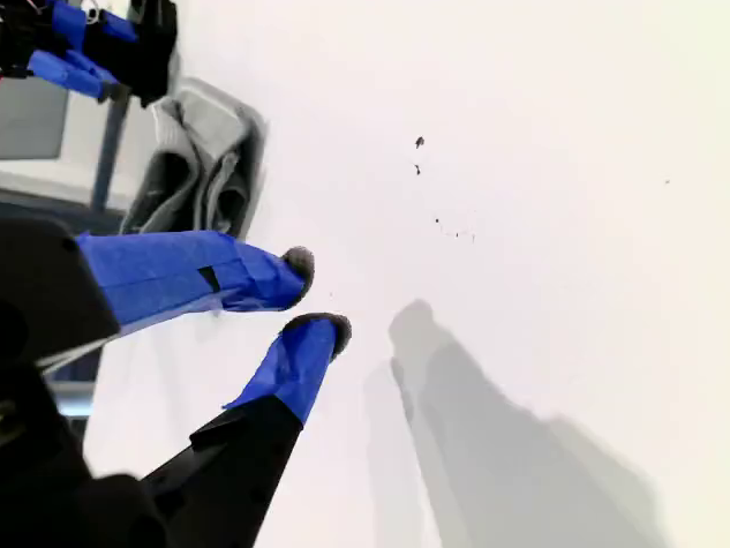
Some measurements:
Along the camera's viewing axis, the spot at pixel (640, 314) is 4.0 inches out.
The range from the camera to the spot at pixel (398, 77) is 7.3 inches.
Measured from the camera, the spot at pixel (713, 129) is 3.7 inches away.
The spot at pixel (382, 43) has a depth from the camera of 7.8 inches.
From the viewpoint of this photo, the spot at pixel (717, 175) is 3.6 inches away.
